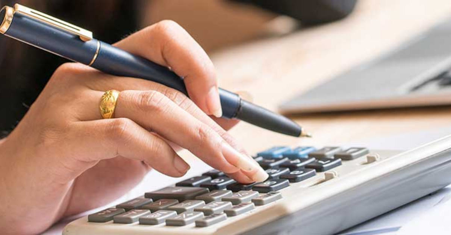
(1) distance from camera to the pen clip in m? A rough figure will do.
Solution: 0.52 metres
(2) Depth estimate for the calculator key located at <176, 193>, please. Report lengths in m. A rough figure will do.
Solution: 0.52 metres
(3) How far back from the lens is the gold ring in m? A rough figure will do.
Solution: 0.53 metres
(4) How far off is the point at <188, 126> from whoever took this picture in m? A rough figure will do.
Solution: 0.52 metres
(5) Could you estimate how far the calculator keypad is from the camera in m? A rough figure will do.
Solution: 0.50 metres
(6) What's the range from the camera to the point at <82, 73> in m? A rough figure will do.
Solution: 0.56 metres
